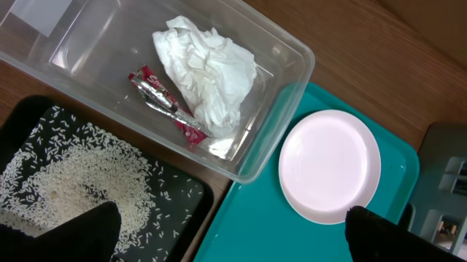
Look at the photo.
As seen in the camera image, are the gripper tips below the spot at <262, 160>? Yes
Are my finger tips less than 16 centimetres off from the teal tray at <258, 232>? No
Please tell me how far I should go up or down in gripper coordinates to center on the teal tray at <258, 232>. Down 23.9 centimetres
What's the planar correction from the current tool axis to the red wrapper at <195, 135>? Left 5.7 centimetres, down 8.3 centimetres
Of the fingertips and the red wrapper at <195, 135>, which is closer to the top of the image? The red wrapper at <195, 135>
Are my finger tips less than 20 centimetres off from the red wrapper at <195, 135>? No
